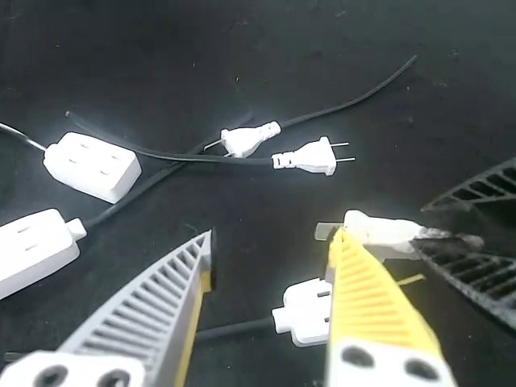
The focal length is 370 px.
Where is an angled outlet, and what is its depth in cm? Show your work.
Pixel: (95, 167)
Edge pixels: (48, 149), (134, 182)
Size in the image = sqrt((134 - 48)^2 + (182 - 149)^2) = 92 px
Actual size: about 5.3 cm
Depth = focal length * actual size / size in the image = 370 * 5.3 / 92 = 21.3 cm
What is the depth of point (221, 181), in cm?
23.0
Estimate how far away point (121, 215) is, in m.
0.214
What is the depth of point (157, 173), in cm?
22.8
